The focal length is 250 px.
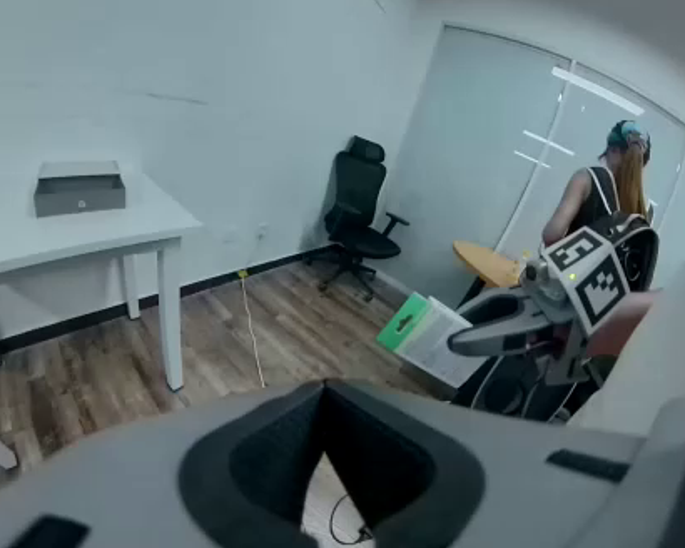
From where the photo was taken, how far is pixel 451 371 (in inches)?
10.97

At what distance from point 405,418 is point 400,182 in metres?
2.142

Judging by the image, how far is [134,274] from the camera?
928mm

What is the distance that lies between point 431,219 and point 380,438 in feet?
6.791

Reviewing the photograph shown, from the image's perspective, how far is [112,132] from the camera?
0.607 metres

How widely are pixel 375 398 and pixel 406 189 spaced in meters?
2.107

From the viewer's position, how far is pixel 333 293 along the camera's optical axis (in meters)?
1.872

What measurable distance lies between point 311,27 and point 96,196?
129.0cm

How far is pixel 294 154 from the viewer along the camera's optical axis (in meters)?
1.400

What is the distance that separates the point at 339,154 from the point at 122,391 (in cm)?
187.6

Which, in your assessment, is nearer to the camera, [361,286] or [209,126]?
[209,126]

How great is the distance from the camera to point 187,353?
101.9 cm

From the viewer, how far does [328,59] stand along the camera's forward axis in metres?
1.159

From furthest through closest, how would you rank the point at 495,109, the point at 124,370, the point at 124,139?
the point at 495,109 > the point at 124,370 > the point at 124,139

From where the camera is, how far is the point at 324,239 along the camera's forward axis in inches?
87.70

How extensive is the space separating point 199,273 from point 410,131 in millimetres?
1857

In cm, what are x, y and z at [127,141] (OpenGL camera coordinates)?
(-78.6, 48.6, -66.8)

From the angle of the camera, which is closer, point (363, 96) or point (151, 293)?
point (151, 293)

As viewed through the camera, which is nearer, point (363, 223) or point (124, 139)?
point (124, 139)

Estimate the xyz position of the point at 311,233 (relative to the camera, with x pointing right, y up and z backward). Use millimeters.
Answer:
(-247, 330, -1993)

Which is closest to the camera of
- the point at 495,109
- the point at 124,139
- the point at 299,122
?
the point at 124,139

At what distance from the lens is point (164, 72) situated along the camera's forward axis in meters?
0.628

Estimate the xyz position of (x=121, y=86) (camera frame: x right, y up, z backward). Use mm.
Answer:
(-747, 640, -539)
